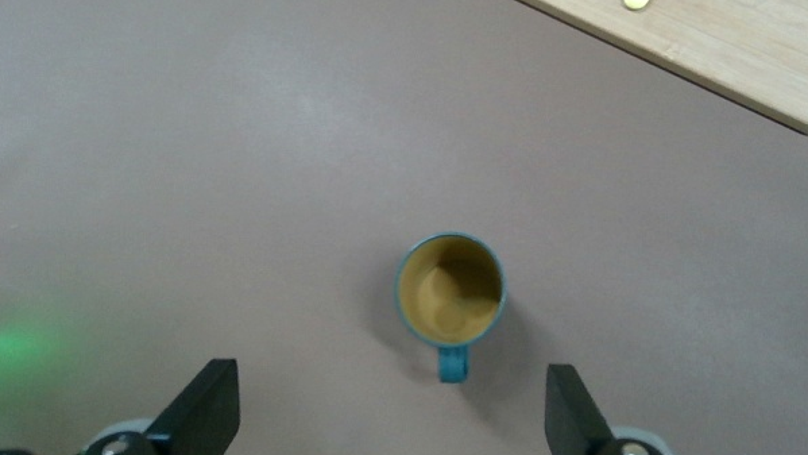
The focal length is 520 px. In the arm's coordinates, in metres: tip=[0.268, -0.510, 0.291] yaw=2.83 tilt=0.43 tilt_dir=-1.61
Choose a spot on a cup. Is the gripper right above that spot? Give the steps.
Cup: pixel (451, 292)
Spot straight below the gripper: (451, 379)
Gap right in the image ~ -0.003 m
Gap up in the image ~ 0.071 m
Image right, in the arm's axes = (cos(yaw), sin(yaw)) = (cos(2.83), sin(2.83)) = (-0.952, 0.307)
Image up, in the arm's axes = (-sin(yaw), cos(yaw)) = (-0.307, -0.952)
Move = gap right * image right + gap up * image up = -0.003 * (-0.952, 0.307) + 0.071 * (-0.307, -0.952) = (-0.019, -0.069) m
Goal = tip + move = (0.268, -0.510) + (-0.019, -0.069) = (0.249, -0.579) m
Length of the move = sqrt((-0.019)**2 + (-0.069)**2) = 0.072 m
Lined up (within 0.02 m)? 0.072 >= 0.02, so no
